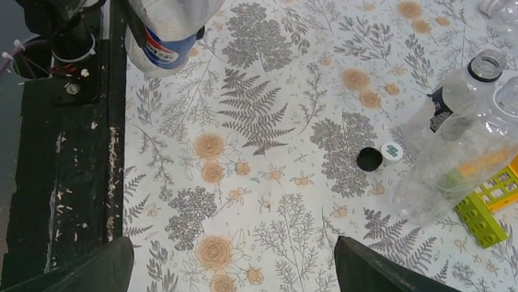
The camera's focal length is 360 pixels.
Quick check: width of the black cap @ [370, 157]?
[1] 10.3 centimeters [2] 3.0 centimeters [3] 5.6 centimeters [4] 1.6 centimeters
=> 2
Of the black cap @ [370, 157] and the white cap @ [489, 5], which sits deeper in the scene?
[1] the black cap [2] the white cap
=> 2
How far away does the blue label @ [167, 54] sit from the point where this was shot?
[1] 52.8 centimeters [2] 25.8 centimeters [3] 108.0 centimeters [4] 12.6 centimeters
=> 2
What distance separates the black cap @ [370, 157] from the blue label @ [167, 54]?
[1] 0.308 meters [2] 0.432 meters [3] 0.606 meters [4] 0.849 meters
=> 1
